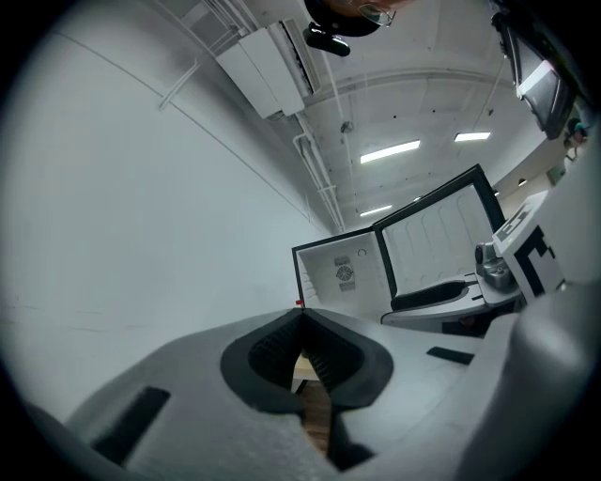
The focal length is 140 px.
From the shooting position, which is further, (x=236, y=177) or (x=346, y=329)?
(x=236, y=177)

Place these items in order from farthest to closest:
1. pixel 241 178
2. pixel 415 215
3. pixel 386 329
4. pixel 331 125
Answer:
1. pixel 331 125
2. pixel 241 178
3. pixel 415 215
4. pixel 386 329

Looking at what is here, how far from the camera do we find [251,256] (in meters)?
0.989

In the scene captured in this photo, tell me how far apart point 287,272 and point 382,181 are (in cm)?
348.3

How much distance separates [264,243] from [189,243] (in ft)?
2.123

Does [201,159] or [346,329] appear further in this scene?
[201,159]

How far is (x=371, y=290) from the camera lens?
706mm

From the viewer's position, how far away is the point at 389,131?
2010 millimetres

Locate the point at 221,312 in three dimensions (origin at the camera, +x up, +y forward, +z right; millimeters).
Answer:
(-375, 631, -413)

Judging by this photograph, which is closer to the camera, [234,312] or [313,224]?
[234,312]

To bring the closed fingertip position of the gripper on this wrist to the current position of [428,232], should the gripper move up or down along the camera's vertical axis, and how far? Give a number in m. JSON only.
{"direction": "up", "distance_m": 0.076}

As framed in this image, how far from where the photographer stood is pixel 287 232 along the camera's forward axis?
1.690 meters

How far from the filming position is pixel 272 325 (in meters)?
0.076

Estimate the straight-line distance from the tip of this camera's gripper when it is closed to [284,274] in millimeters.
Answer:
1308

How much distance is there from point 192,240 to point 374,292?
0.973m

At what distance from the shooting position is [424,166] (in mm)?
2706

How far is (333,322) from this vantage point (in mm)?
81

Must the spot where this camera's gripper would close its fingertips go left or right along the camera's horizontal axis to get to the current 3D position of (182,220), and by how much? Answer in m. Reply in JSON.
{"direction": "left", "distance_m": 0.571}

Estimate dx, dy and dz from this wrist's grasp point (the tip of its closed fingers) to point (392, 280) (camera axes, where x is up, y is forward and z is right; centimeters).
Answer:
(-9.4, 34.2, 32.5)

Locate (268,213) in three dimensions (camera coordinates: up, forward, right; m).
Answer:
(0.259, 1.364, -0.325)

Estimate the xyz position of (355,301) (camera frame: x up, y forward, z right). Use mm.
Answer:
(-341, 727, 303)

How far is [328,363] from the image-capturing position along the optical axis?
2.79 inches

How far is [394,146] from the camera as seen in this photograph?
206.7 centimetres

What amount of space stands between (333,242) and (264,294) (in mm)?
690

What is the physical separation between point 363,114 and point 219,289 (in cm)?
295.0

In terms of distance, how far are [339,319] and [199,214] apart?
82.6cm

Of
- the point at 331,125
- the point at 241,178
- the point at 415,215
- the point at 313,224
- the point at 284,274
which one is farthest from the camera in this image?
the point at 313,224
